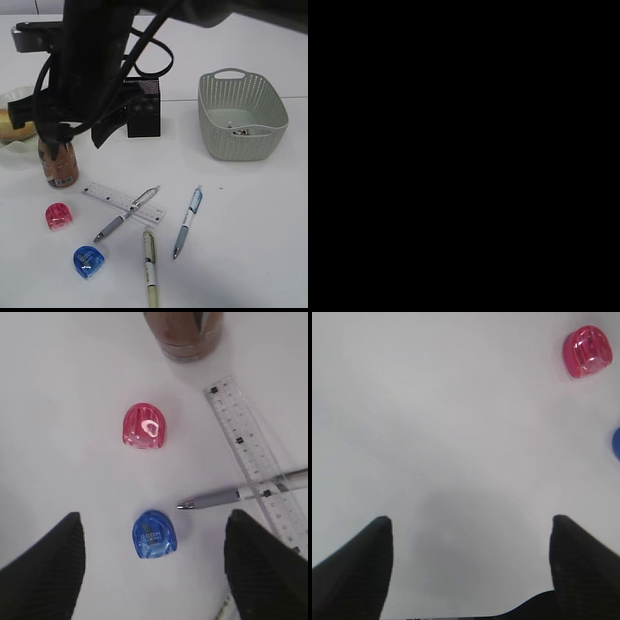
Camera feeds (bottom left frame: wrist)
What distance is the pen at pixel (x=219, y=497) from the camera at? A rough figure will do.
Roughly 28 cm.

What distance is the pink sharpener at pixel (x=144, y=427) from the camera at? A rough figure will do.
Roughly 28 cm.

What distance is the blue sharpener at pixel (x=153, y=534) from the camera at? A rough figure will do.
Roughly 28 cm.

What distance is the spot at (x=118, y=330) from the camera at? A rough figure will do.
Roughly 29 cm.

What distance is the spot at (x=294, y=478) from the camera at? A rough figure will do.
Roughly 27 cm.

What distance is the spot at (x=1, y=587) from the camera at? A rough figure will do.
Roughly 7 cm.

